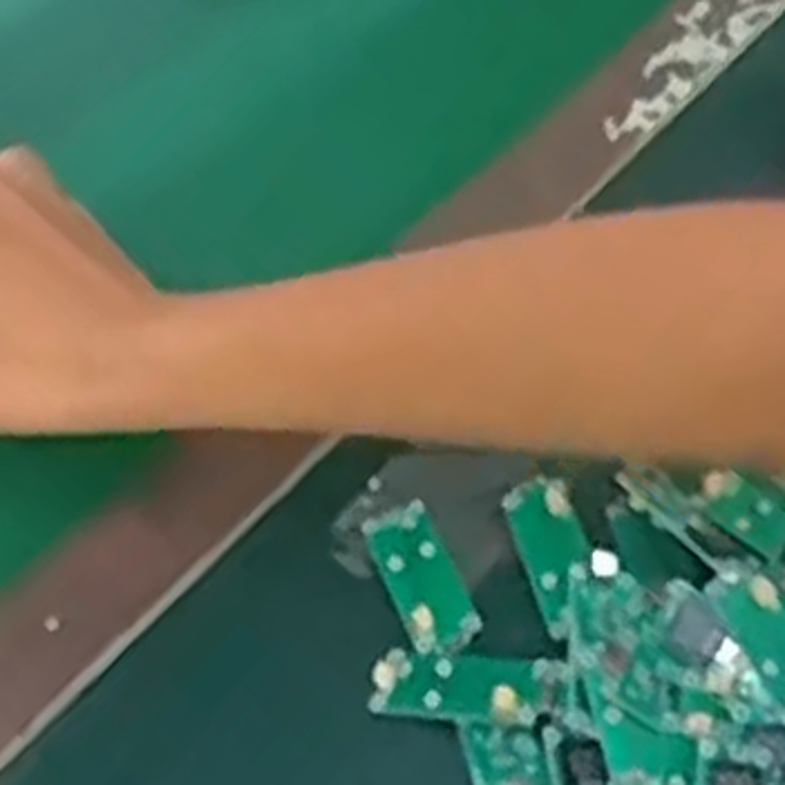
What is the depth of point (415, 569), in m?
0.44
